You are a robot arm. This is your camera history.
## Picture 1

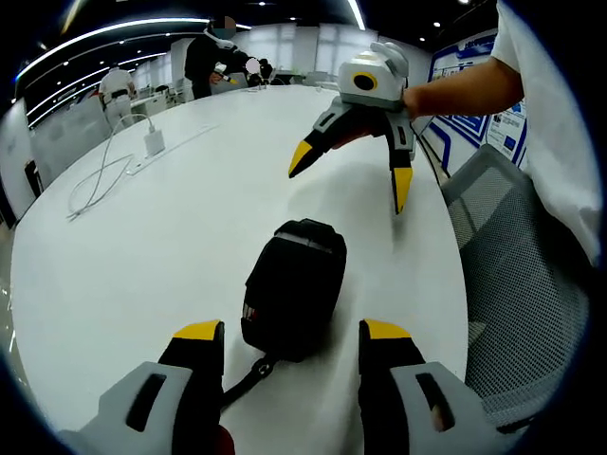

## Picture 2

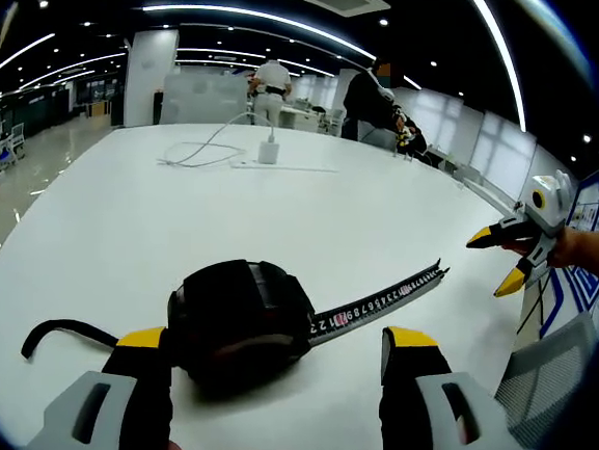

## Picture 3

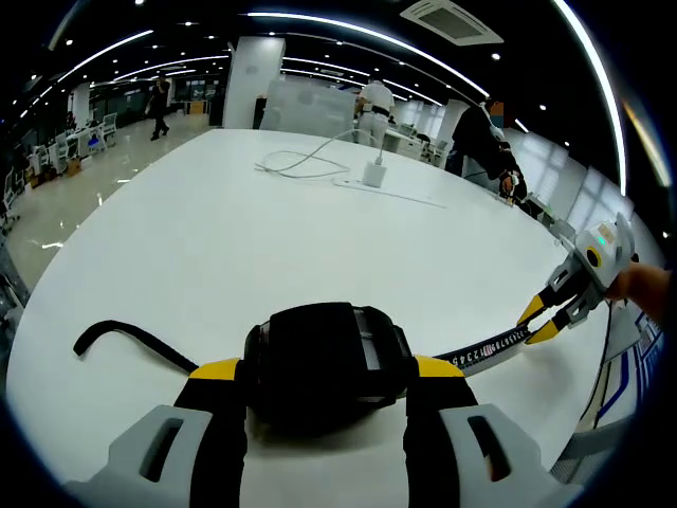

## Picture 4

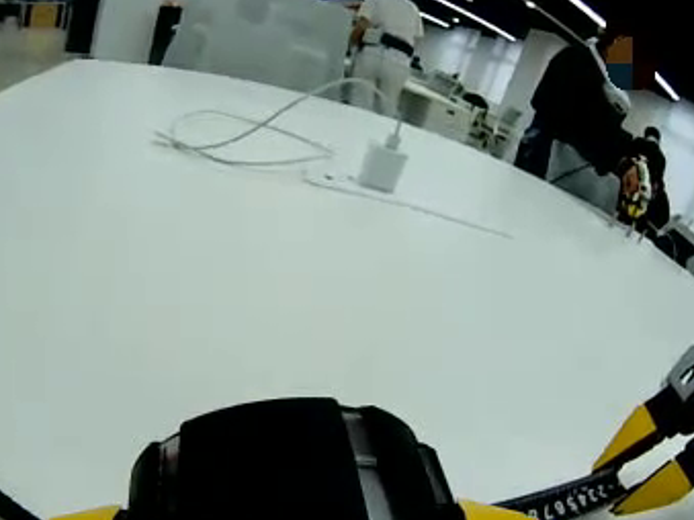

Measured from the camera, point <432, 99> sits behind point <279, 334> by 264.1 cm.
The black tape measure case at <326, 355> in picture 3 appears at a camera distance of 7.7 cm.
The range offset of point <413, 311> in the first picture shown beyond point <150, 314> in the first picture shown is 2.7 cm.
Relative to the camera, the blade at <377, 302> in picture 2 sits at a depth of 20.7 cm.
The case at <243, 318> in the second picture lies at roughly 8.8 cm from the camera.
